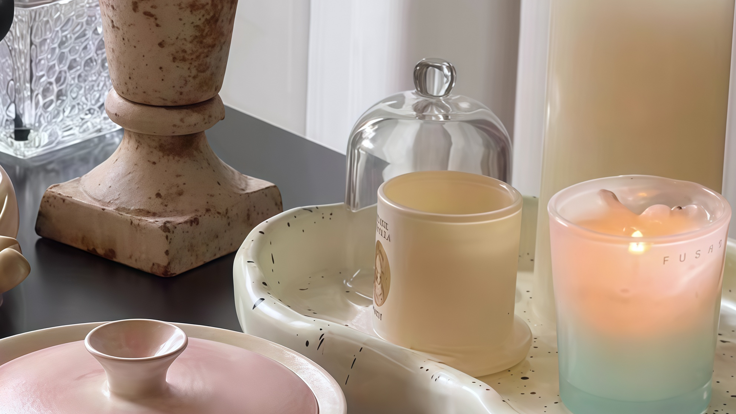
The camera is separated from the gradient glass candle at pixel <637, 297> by 710 mm.
